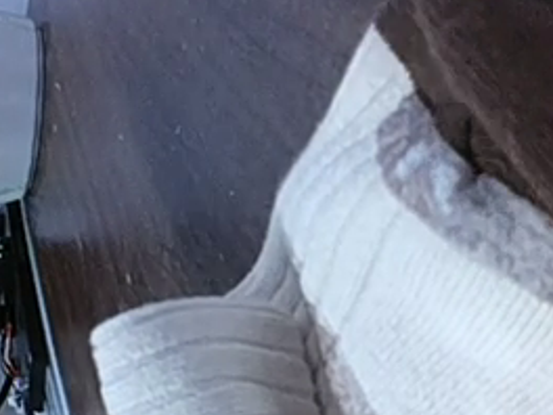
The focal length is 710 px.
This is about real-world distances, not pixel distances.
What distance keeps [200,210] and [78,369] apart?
0.17 metres

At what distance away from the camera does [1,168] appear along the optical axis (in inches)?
15.87

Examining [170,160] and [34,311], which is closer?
[170,160]

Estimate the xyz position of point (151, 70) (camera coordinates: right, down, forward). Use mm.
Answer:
(-37, -41, 207)

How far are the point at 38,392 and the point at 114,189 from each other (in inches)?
8.28

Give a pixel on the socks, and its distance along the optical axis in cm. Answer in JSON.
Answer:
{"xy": [445, 342], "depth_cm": 7.6}

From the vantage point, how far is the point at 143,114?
21.3 cm

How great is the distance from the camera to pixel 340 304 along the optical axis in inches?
3.70

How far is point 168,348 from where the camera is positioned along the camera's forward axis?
0.341 feet

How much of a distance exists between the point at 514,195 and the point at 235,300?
0.05 m

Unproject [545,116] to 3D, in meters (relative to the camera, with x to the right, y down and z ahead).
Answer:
(0.024, -0.009, 0.060)

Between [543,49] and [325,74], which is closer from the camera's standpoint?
[543,49]

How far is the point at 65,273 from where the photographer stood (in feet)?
1.06

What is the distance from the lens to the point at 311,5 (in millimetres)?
123

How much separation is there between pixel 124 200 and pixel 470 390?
17.4cm

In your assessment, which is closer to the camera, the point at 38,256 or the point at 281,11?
the point at 281,11

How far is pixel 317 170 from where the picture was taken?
10.2 centimetres

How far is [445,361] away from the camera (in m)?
0.08
